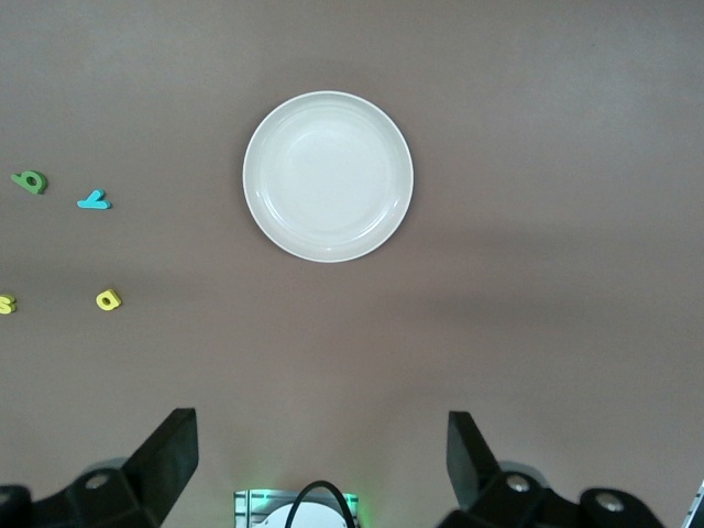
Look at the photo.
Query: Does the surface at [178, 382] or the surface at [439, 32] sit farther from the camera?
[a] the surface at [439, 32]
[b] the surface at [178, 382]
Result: [b] the surface at [178, 382]
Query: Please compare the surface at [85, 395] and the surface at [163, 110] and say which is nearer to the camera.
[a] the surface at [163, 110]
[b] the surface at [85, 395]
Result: [a] the surface at [163, 110]
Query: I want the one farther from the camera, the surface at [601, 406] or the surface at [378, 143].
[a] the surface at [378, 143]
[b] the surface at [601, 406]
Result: [b] the surface at [601, 406]
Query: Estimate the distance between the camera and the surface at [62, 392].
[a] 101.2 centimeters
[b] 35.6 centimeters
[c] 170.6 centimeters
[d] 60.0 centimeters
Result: [d] 60.0 centimeters
